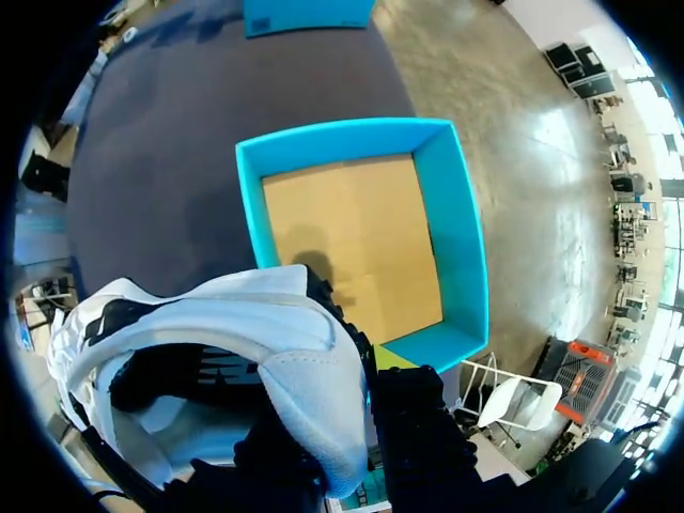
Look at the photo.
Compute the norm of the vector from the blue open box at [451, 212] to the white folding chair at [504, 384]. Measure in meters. 1.436
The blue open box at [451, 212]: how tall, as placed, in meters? 0.135
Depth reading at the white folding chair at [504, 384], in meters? 1.100
